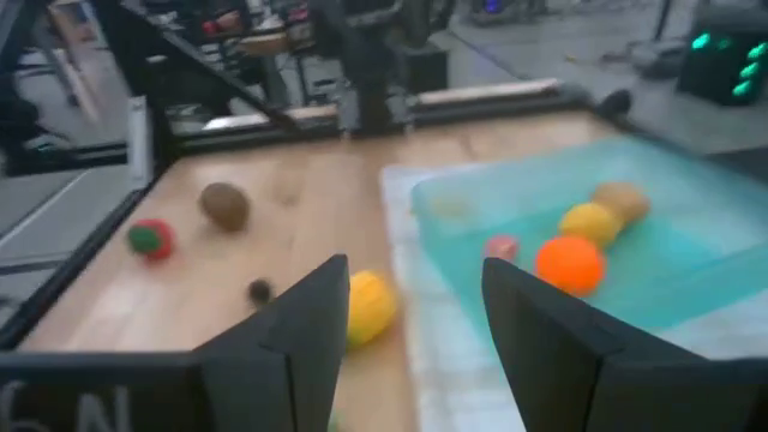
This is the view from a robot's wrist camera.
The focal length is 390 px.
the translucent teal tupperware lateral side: right
